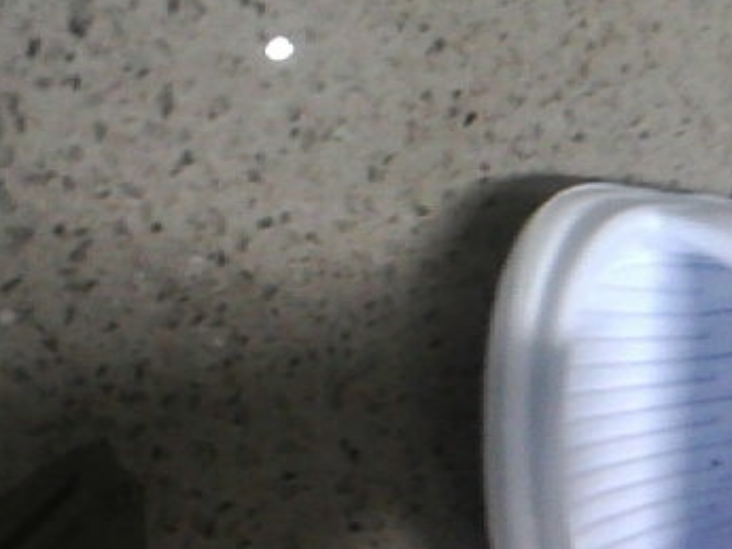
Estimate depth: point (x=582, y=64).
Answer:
That's 18.8 centimetres.
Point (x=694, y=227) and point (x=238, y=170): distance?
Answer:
They're about 7.2 centimetres apart.
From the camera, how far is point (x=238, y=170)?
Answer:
That's 14.7 centimetres.
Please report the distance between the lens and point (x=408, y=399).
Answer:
Maybe 16.2 centimetres.
